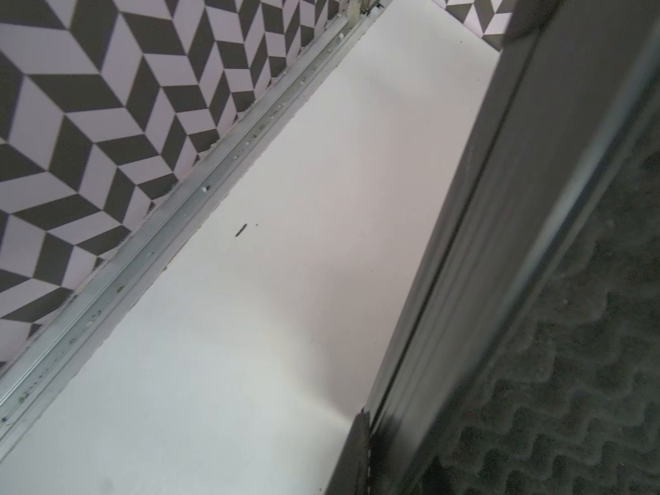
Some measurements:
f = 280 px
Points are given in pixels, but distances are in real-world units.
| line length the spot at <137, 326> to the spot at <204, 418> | 0.066m |
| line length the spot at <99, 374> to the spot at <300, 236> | 0.136m |
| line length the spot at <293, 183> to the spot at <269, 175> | 0.019m |
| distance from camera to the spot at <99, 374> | 0.171m |
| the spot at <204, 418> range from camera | 0.164m |
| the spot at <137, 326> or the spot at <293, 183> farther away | the spot at <293, 183> |
